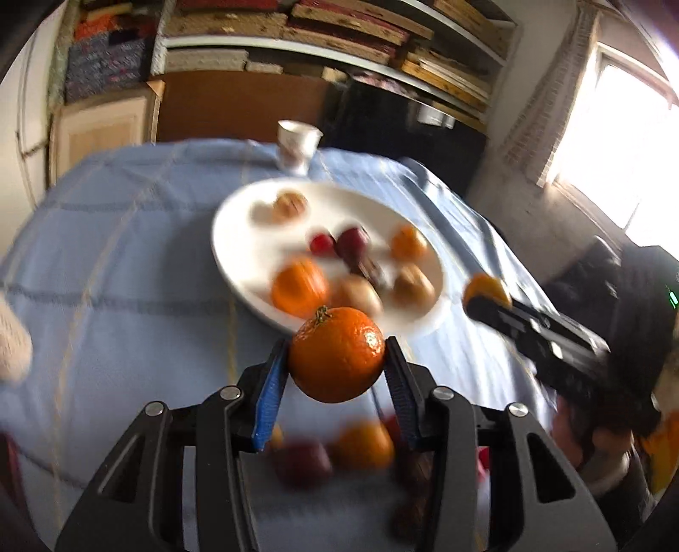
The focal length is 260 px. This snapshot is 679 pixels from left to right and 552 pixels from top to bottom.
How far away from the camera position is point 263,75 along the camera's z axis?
878 mm

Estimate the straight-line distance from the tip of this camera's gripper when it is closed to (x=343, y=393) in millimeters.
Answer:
29

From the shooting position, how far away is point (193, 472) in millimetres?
113

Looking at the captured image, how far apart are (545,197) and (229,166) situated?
5.125ft

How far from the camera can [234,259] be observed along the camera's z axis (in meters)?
0.232

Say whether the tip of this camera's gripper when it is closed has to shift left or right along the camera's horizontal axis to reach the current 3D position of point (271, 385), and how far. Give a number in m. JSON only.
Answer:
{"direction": "left", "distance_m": 0.024}

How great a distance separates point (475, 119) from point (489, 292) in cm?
173.7

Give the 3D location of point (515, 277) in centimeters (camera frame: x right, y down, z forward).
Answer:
(32.9, -0.5, 39.6)

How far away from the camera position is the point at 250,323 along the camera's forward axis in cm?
21.0

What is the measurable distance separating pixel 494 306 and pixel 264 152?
49.5 centimetres

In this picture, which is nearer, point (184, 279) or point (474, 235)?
point (184, 279)

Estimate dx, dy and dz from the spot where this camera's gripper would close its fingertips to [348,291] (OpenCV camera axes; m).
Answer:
(0.010, -0.026, 0.074)

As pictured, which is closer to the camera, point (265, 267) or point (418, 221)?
point (265, 267)

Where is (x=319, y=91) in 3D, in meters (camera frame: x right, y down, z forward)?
(-0.076, -0.889, 1.003)

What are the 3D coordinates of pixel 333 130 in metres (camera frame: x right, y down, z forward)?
(-0.010, -0.725, 1.122)

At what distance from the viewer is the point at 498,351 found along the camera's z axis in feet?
0.875

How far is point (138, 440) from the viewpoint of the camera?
0.049 m

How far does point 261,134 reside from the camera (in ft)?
3.502

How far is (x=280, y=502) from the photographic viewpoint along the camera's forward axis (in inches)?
4.68

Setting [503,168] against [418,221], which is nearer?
[418,221]

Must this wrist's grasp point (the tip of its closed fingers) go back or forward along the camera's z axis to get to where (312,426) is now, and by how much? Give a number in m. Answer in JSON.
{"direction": "forward", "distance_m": 0.034}

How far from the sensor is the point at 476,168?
142.7 cm

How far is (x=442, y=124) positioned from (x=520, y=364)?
4.566 ft

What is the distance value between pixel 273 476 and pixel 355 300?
0.143 metres

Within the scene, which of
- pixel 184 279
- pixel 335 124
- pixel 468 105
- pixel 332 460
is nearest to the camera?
pixel 332 460

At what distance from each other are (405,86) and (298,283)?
1.535 m

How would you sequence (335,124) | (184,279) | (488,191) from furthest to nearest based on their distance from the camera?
1. (488,191)
2. (335,124)
3. (184,279)
